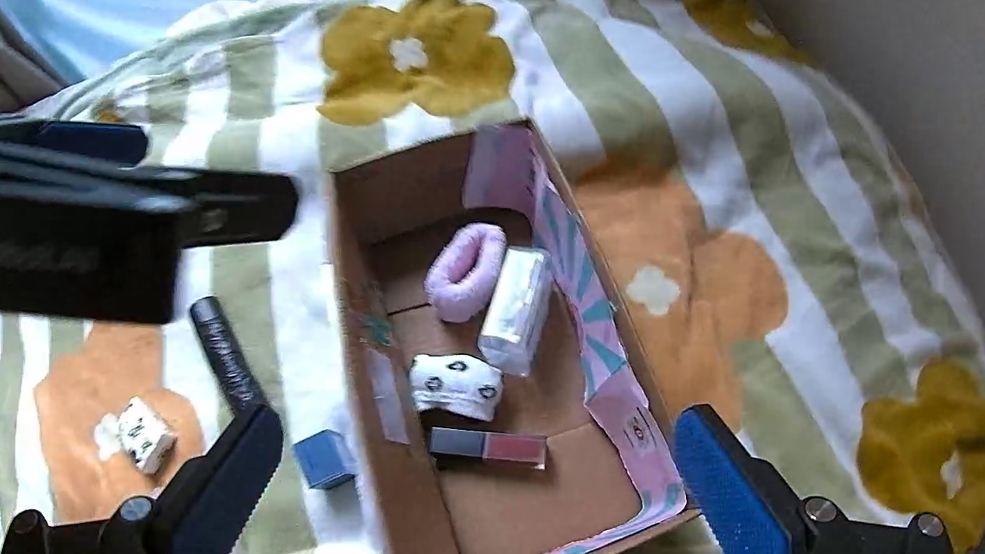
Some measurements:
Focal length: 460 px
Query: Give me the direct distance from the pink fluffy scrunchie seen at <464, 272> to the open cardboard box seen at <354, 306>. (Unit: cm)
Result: 9.9
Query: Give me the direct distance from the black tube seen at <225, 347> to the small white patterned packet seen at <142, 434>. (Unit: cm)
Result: 12.3
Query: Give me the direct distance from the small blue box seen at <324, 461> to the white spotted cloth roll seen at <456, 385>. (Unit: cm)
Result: 11.7
